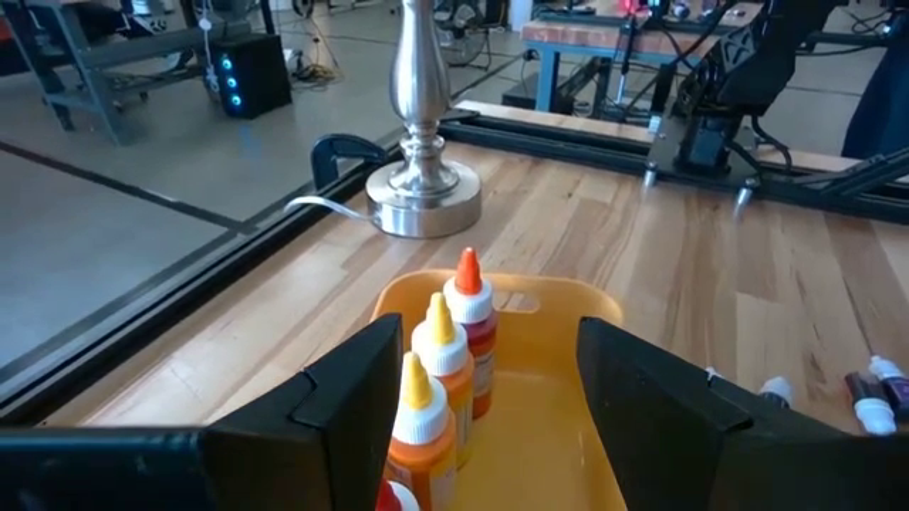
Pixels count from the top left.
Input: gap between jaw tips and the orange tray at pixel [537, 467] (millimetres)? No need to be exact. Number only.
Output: 196
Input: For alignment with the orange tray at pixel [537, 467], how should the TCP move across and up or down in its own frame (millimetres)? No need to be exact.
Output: right: 37, down: 153
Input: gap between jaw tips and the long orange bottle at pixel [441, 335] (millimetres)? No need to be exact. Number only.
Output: 113
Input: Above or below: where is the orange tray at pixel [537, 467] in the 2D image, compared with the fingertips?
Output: below
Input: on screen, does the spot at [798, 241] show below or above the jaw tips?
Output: above
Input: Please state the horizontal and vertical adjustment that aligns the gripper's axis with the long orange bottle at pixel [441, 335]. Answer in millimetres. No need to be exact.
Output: left: 18, down: 54
